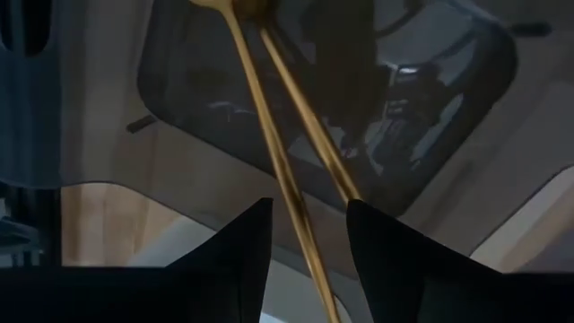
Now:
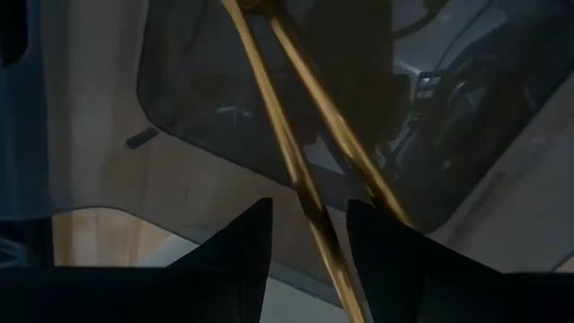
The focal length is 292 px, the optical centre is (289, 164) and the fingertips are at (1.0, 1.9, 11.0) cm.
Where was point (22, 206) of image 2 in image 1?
[34, 177]
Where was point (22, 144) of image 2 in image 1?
[36, 126]
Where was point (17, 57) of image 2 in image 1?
[38, 50]
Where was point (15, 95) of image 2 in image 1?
[31, 82]
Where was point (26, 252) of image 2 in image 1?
[38, 234]
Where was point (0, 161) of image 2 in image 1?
[16, 141]
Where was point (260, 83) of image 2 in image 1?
[251, 86]
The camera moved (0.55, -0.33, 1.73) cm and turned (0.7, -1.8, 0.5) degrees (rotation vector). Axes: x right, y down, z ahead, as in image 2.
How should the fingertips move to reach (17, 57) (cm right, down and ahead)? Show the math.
Match in image 1: (38, 50)
Lens distortion: small
Without the rotation = (38, 50) rotated by (-0.7, 1.8, -0.5) degrees = (54, 59)
Shift in x = 54 − 17 = 37 px
Pixels from centre = 54 − 289 = -235 px
Depth = (focal length × move right − pixels from centre × move ahead) / shift = (292 × 0.55 − (-235) × 1.73) / 37 = (160.6 − (-406.55)) / 37 = 567.15 / 37 = 15.3 cm
Right of the camera ≈ -14.4 cm
Down from the camera ≈ -5.7 cm
From the fingertips = (right, down, depth) − fingertips = (-14.4, -5.7, 15.3) − (1.0, 1.9, 11.0) = (-15.4, -7.6, 4.3) cm
Would closing now pinch that exact spot? no
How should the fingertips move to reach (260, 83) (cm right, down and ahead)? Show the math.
Match in image 1: (251, 86)
Lens distortion: small
Without the rotation = (251, 86) rotated by (-0.7, 1.8, -0.5) degrees = (260, 90)
Shift in y = 90 − 83 = 7 px, too small to triangulate
Estimated depth ≈ 13.2 cm
Right of the camera = (x − centre x) × depth / focal length = (260 − 289) × 13.2 / 292 = -1.3 cm
Down from the camera = (y − centre y) × depth / focal length = (83 − 164) × 13.2 / 292 = -3.7 cm
From the fingertips = (right, down, depth) − fingertips = (-1.3, -3.7, 13.2) − (1.0, 1.9, 11.0) = (-2.3, -5.6, 2.2) cm
Would closing now pinch that exact spot? no
